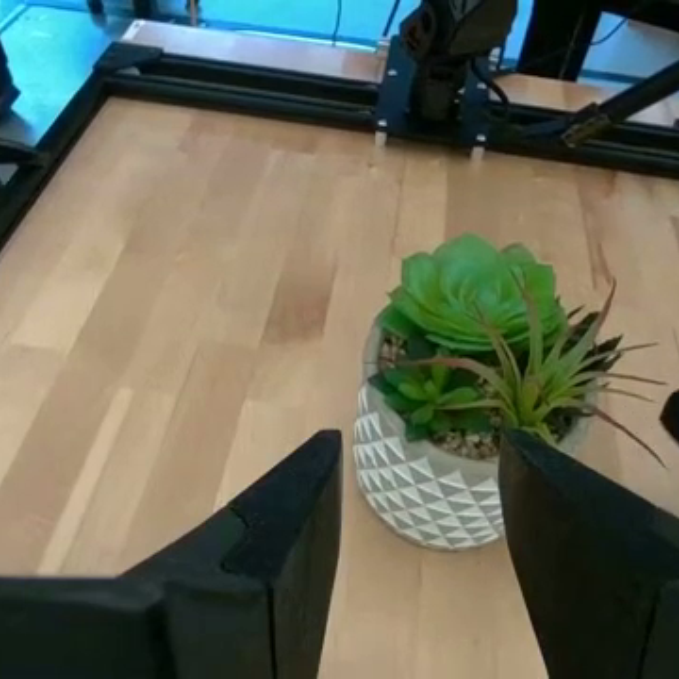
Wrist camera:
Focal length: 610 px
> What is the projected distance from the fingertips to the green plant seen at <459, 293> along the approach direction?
about 21.9 centimeters
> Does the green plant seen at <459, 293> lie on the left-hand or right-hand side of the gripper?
right
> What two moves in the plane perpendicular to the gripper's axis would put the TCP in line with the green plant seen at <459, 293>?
4.1 centimeters to the right / 3.0 centimeters down
